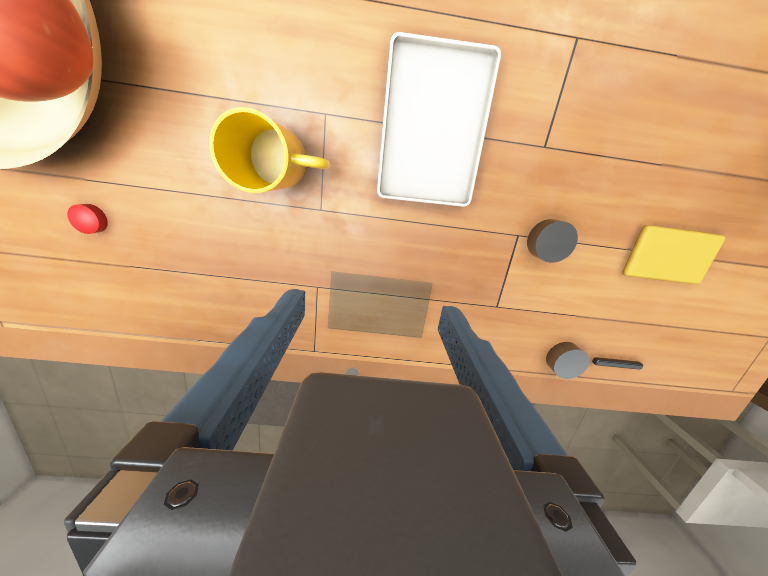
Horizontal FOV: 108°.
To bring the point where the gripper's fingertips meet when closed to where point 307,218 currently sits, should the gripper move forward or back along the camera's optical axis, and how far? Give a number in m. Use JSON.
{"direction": "forward", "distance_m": 0.237}

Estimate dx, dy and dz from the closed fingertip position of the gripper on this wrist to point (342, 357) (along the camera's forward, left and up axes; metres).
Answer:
(0.324, 0.067, -0.109)

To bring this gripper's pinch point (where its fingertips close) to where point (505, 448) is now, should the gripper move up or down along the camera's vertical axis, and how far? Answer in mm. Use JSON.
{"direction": "down", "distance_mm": 34}

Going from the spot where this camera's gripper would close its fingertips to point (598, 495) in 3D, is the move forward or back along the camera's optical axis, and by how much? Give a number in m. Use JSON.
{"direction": "back", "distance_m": 0.102}

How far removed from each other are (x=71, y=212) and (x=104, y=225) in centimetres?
3.4

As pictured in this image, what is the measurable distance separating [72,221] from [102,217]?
32 mm

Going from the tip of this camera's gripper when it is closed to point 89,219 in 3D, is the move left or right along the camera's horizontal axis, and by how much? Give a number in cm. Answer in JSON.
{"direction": "left", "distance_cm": 39.6}

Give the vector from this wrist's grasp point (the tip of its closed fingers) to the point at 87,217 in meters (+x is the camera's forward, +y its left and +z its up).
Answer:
(0.212, 0.397, 0.109)

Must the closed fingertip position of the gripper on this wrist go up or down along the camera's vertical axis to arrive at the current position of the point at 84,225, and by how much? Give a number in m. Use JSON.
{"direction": "up", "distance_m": 0.099}

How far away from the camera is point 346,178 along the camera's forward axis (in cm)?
38.7

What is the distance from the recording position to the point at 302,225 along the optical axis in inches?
16.09

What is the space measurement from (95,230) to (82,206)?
0.033 meters

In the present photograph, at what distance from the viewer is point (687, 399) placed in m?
0.544

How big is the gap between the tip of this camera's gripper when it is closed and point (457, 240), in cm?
29.2

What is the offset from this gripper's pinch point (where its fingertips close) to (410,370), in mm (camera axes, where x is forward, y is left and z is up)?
(337, -54, -136)

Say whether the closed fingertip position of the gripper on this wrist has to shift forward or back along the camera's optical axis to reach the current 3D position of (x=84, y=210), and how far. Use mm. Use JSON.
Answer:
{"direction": "forward", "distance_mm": 210}

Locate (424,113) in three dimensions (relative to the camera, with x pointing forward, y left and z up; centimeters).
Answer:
(35.8, -5.2, 22.4)

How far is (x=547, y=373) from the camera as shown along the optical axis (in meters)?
0.514

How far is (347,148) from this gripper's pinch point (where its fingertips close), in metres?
0.290

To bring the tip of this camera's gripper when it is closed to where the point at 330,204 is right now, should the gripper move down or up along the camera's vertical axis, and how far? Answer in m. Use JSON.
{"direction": "up", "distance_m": 0.133}
